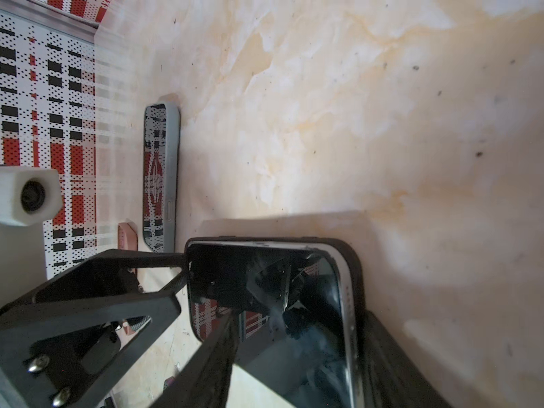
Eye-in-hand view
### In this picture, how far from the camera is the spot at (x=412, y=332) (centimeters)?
The spot at (x=412, y=332) sits about 8.1 cm away.

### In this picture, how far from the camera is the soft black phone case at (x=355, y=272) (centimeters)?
The soft black phone case at (x=355, y=272) sits about 9.2 cm away.

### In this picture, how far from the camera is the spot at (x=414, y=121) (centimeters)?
The spot at (x=414, y=121) sits about 7.8 cm away.

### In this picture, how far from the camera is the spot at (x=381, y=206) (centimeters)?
The spot at (x=381, y=206) sits about 8.8 cm away.

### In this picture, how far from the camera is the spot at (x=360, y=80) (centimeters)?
The spot at (x=360, y=80) sits about 9.3 cm away.

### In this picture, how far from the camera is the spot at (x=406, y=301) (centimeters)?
The spot at (x=406, y=301) sits about 8.3 cm away.

